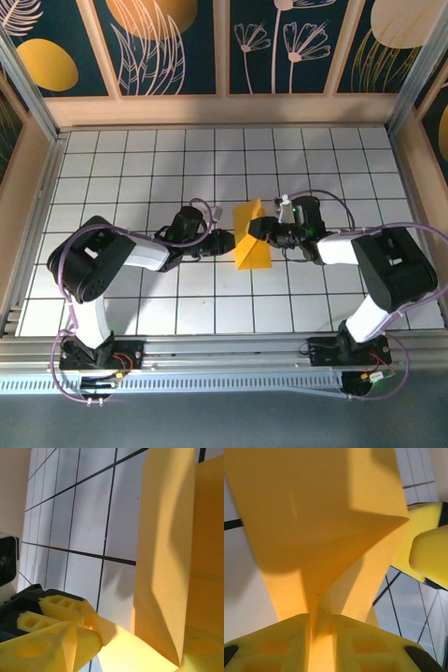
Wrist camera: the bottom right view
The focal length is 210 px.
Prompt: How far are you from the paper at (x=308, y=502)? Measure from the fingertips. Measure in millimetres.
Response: 80

